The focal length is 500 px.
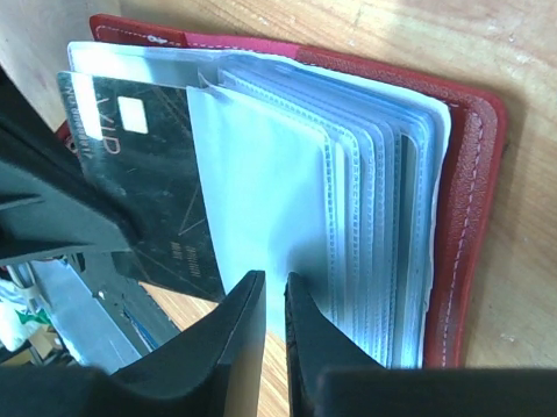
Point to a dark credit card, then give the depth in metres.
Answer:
(147, 189), 0.169 metres

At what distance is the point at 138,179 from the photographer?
0.552ft

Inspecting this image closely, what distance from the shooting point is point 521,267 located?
0.110 metres

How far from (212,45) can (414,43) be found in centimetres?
6.8

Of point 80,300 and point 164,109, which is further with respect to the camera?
point 80,300

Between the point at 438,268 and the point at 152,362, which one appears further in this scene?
the point at 438,268

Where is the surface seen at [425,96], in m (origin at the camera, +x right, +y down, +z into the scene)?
(0.030, -0.023, 0.103)

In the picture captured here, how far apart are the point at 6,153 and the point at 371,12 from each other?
5.27 inches

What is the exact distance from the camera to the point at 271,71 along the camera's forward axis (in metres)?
0.134

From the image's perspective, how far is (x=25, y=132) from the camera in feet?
0.600

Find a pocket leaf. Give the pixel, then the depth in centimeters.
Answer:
[258, 198], 14.1 centimeters

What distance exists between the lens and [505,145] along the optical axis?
10.0cm

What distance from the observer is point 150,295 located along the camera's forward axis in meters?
0.352

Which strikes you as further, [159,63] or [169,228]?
[169,228]

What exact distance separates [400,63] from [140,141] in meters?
0.087

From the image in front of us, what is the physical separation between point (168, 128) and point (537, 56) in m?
0.102

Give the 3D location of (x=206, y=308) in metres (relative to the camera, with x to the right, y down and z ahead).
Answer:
(-0.039, 0.055, 0.276)

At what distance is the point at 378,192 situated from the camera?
0.360 feet

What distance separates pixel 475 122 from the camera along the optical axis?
0.100 metres
